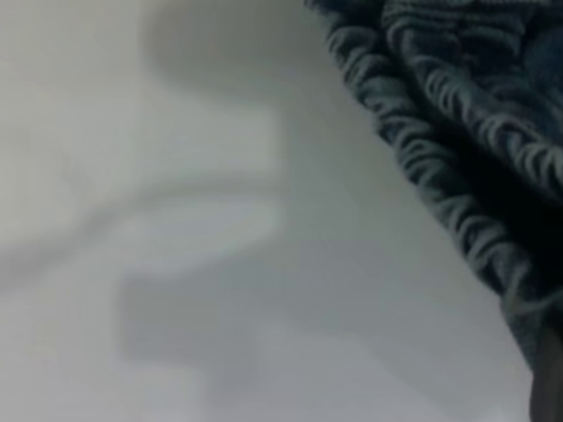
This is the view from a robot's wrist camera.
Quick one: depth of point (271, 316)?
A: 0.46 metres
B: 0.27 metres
B: 0.27 metres
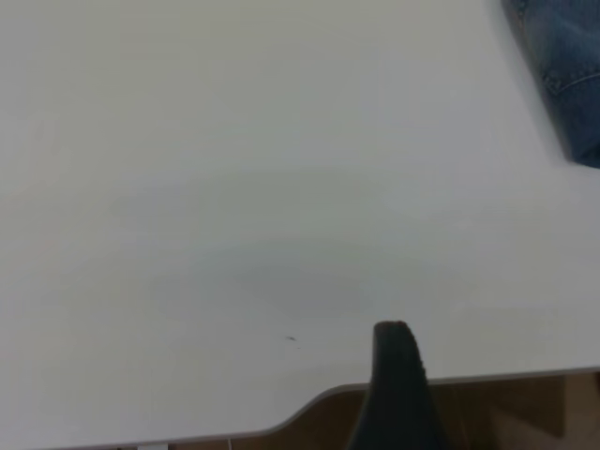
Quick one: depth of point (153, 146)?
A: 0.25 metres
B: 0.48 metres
B: 0.48 metres
